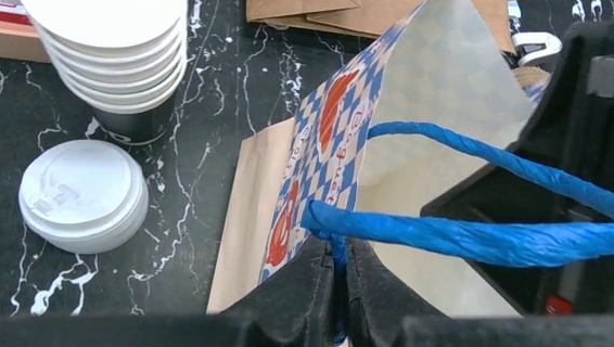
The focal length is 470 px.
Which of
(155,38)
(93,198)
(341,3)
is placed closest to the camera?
(155,38)

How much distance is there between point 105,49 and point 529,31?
556 millimetres

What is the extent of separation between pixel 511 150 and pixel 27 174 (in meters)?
0.361

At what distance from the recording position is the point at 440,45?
0.670ft

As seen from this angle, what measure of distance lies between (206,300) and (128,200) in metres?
0.109

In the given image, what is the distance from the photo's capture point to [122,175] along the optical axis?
0.392m

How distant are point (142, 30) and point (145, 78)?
49mm

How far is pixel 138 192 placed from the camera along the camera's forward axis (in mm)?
397

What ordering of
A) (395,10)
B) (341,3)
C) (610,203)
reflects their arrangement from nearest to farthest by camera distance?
(610,203) < (341,3) < (395,10)

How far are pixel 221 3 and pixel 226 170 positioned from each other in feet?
0.620

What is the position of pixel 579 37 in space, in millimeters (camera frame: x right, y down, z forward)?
(77, -38, 126)

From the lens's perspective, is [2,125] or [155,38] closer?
[155,38]

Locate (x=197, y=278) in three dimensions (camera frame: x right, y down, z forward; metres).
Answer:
(-0.095, 0.092, 0.421)

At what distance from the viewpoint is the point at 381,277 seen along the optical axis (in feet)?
0.317

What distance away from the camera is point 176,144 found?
1.491 ft

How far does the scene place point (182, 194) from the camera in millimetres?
441

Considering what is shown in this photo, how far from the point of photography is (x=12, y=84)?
43.7cm

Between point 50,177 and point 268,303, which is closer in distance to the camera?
point 268,303

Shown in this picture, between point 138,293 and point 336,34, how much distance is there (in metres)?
0.341

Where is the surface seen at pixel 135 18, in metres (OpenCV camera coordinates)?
(-0.096, -0.087, 0.272)

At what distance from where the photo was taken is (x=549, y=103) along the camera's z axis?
0.462ft

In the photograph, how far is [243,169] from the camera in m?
0.457

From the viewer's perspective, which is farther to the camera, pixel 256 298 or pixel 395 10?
pixel 395 10
